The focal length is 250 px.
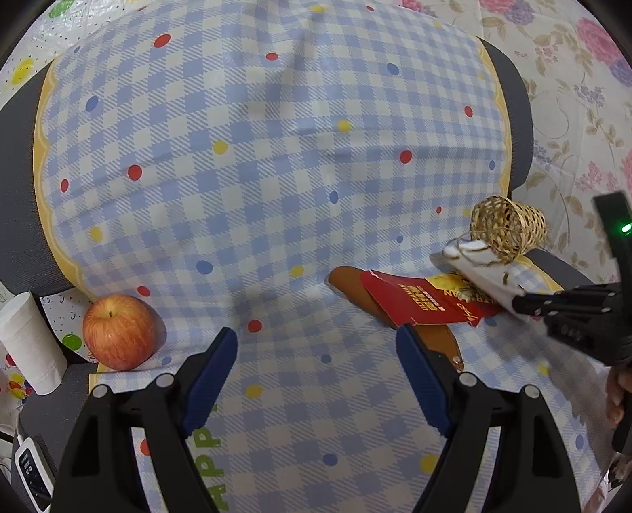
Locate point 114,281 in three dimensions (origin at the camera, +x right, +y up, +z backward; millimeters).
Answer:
(-198, -22, -184)

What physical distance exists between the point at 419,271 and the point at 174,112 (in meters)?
0.295

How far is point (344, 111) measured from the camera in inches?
7.58

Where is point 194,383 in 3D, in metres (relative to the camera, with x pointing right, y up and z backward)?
(-0.041, -0.043, -0.069)

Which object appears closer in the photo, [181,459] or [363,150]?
[181,459]

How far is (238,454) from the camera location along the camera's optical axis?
0.387 ft

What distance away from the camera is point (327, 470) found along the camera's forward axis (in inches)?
4.16

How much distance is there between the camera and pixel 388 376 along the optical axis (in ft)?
0.534

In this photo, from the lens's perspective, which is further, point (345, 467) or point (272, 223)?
point (272, 223)

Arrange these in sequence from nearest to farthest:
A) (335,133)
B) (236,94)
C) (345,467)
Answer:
(345,467) < (236,94) < (335,133)

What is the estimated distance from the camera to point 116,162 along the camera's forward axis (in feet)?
0.445

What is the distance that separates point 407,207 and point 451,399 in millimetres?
234

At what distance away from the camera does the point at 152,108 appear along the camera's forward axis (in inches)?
5.13

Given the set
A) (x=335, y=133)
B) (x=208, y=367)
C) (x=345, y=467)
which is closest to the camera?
(x=208, y=367)

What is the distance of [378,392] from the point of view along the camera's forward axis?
6.11 inches

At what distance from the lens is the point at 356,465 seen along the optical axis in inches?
4.28

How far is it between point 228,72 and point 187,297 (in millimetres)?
200

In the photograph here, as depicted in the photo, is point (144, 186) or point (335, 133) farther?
point (335, 133)

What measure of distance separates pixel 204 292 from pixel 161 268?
4.7cm

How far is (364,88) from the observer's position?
0.190 m

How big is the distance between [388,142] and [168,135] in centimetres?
19.2

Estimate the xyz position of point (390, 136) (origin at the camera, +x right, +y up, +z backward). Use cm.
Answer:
(7.2, 11.7, -21.5)

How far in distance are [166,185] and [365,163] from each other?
0.571 feet
